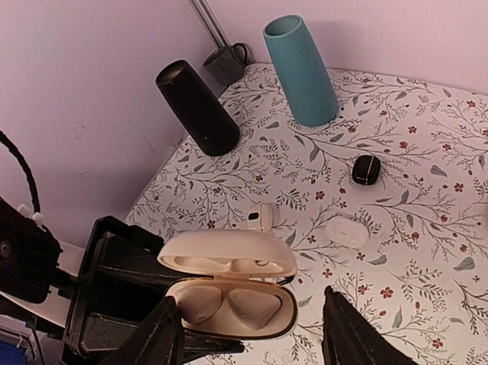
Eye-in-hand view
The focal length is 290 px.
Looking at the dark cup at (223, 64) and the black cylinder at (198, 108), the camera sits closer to the black cylinder.
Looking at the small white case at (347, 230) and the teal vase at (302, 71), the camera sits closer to the small white case.
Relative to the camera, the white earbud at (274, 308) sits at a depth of 9 centimetres.
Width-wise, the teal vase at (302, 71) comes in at 8 centimetres.
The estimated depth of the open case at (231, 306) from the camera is 9 centimetres.
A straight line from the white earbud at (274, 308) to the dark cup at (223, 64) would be 74 centimetres long.
